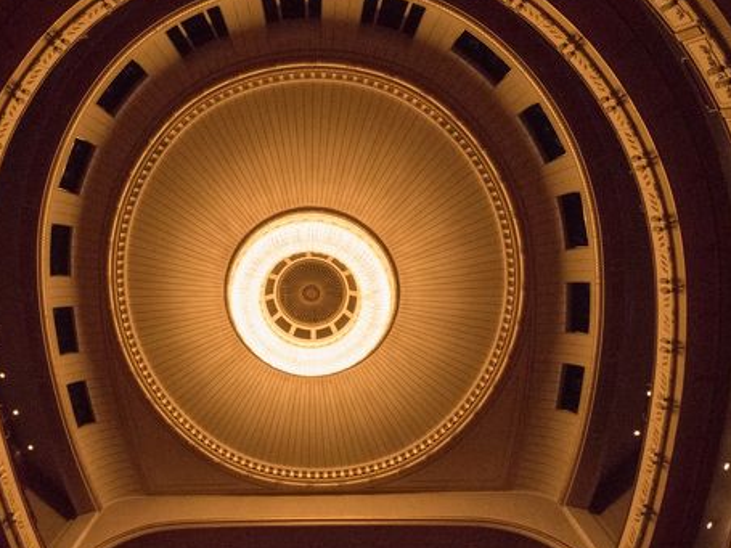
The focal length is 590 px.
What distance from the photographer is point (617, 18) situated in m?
8.30

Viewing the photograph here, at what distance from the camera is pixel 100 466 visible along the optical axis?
443 inches

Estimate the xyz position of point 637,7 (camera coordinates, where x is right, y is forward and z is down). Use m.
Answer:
(3.50, 8.27, -3.47)

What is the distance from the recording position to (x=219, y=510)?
1112 cm

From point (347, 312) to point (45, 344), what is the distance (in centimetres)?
580

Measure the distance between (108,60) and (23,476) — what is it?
770 centimetres

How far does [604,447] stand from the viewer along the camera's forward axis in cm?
1090

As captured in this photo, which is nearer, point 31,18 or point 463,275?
point 31,18

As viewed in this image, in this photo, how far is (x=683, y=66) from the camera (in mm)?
8158

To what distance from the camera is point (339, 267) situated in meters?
12.1

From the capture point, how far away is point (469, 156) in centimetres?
1149

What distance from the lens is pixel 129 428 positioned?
11.7 m

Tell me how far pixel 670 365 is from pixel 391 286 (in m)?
4.72

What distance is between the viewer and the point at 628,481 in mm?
10955

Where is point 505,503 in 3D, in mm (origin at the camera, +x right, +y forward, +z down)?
(2662, 11541, 4437)

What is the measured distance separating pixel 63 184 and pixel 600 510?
11637mm

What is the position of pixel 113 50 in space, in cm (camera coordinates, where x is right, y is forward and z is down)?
(-426, 972, -376)

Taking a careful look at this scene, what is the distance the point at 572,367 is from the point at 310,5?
8312 millimetres

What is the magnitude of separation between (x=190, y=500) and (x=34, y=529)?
319 centimetres

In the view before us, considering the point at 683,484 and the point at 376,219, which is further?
the point at 376,219

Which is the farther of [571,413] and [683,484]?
[571,413]
